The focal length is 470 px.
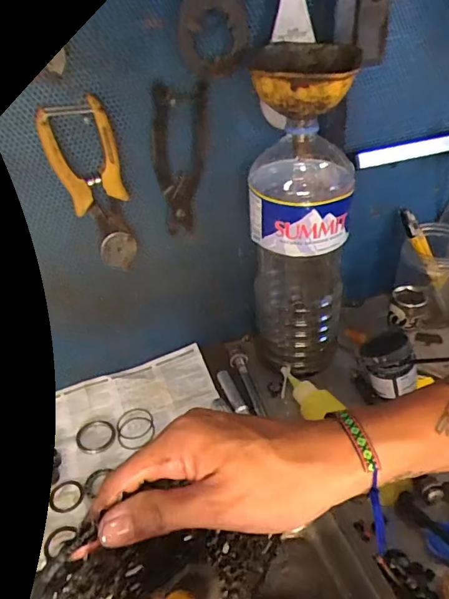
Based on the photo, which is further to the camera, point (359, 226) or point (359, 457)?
point (359, 226)

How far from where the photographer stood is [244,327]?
614 mm

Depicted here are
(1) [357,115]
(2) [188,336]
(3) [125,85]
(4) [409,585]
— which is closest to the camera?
(4) [409,585]

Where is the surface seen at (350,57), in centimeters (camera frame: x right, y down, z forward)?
(11.5, -22.1, 43.1)

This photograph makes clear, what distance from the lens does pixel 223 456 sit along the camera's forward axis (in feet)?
0.819

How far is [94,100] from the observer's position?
1.333ft

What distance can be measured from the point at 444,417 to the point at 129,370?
42.4 cm

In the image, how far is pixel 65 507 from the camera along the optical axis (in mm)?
469

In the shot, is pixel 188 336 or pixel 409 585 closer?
pixel 409 585

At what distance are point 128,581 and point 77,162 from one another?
0.350 m

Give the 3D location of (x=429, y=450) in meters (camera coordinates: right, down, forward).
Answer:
(0.110, 0.081, 0.253)

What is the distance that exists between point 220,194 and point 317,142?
11.8 centimetres

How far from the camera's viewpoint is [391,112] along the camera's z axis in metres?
0.551

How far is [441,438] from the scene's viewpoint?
252mm

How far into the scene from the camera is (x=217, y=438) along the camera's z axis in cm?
25.5

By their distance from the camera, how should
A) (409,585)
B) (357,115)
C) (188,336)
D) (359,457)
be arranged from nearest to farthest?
(359,457), (409,585), (357,115), (188,336)

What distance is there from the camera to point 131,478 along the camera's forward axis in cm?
25.8

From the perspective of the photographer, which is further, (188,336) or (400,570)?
(188,336)

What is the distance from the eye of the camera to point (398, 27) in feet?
1.605

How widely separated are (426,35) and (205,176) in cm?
28.4

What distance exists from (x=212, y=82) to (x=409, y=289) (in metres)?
0.349

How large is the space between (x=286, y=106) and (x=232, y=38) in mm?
82

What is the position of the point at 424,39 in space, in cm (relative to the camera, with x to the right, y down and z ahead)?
(21.5, -28.0, 51.0)
